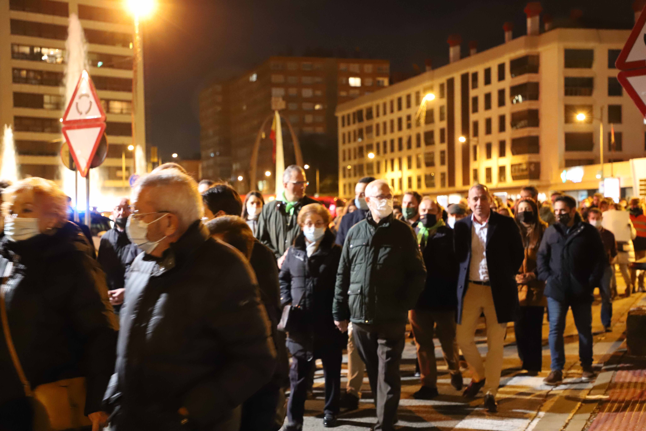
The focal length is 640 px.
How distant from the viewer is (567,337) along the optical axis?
9.99 meters

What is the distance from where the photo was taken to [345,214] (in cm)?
826

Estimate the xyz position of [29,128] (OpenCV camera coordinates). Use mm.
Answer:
(-34949, -10367, 76562)

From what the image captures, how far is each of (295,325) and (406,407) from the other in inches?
61.9

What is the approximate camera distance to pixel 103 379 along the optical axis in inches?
119

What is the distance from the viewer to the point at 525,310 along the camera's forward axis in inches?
313

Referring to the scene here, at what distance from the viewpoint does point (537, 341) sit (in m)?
7.74

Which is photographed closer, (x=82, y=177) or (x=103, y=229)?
(x=82, y=177)

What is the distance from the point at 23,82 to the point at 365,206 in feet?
258

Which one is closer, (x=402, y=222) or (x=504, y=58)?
(x=402, y=222)

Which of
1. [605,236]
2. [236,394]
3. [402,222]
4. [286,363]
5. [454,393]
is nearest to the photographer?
[236,394]

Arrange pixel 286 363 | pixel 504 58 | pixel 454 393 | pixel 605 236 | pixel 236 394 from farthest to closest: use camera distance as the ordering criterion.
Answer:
pixel 504 58 → pixel 605 236 → pixel 454 393 → pixel 286 363 → pixel 236 394

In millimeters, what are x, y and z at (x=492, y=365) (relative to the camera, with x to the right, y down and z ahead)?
(1677, 1486, 6359)

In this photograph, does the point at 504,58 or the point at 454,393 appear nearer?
the point at 454,393

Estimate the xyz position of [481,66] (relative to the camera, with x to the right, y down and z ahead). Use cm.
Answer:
(1728, -1623, 7000)

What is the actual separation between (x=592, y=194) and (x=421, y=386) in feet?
180

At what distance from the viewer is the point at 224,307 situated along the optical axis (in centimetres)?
240

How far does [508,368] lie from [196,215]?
6432 mm

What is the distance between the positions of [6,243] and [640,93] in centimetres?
422

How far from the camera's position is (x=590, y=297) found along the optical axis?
746 centimetres

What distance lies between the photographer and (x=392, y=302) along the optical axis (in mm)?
5551

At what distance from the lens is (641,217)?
14336 millimetres

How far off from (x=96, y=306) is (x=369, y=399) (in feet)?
14.1
